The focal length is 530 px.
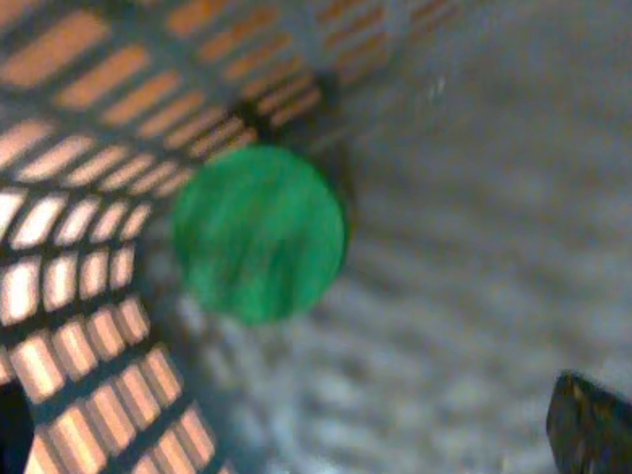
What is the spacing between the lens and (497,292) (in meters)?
0.265

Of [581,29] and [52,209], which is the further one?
[581,29]

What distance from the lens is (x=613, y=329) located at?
0.853 ft

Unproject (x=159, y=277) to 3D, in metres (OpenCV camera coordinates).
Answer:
(-0.084, 0.021, 0.278)

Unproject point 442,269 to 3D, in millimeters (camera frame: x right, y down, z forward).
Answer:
(63, 16, 268)

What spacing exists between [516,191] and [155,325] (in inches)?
7.72

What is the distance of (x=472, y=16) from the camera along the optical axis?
0.803ft

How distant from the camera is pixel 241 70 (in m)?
0.179

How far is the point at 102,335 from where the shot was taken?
0.237m

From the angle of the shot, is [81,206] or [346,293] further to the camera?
[346,293]

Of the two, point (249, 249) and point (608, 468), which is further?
point (249, 249)

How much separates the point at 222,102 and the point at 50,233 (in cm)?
8.5

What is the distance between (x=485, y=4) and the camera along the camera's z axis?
0.241 meters

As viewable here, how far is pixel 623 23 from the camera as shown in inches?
9.75

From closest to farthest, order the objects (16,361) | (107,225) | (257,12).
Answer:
1. (257,12)
2. (16,361)
3. (107,225)

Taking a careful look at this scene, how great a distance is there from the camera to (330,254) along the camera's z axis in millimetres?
190

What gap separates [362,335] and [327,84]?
0.127 meters

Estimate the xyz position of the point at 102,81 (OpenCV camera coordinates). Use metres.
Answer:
(-0.059, -0.043, 0.140)

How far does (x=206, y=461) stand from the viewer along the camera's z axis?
26.0cm

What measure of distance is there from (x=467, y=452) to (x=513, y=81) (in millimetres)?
187

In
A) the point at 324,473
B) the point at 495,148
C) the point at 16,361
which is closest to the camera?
the point at 16,361

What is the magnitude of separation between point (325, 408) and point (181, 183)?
0.456ft
